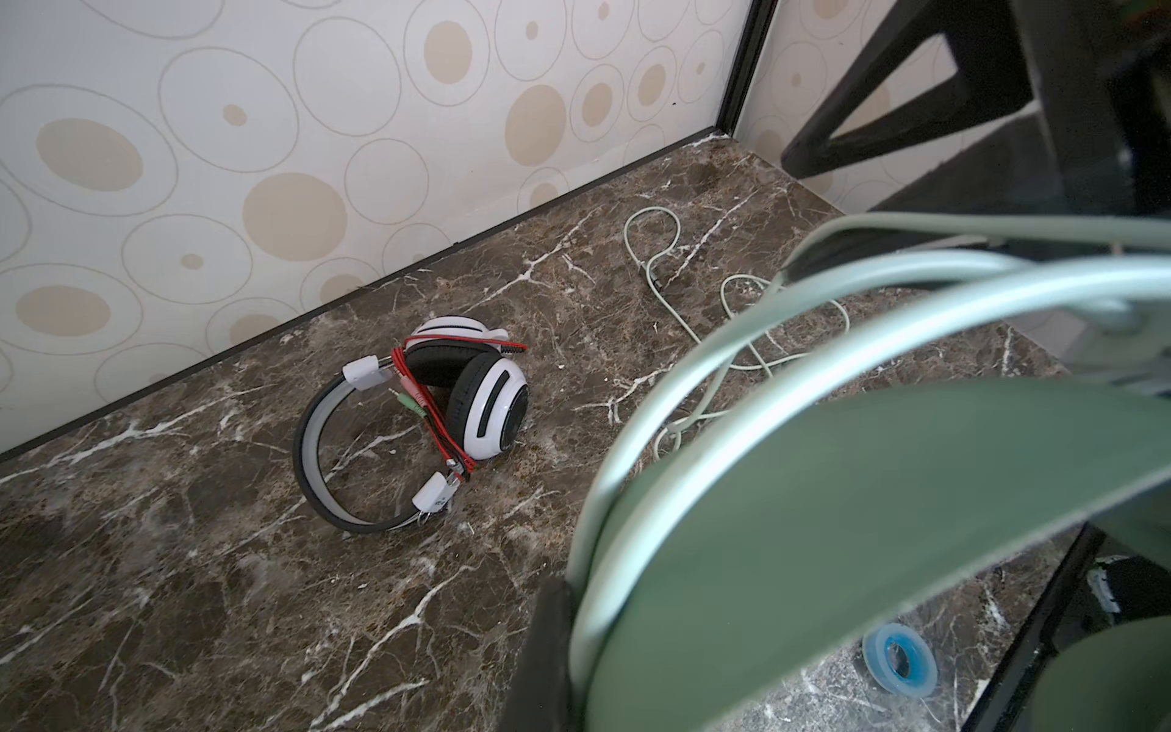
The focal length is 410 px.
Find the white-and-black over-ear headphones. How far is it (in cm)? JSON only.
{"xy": [453, 354], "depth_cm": 39.7}
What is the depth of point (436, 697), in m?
0.336
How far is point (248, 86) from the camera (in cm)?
38.2
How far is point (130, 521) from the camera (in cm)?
39.7
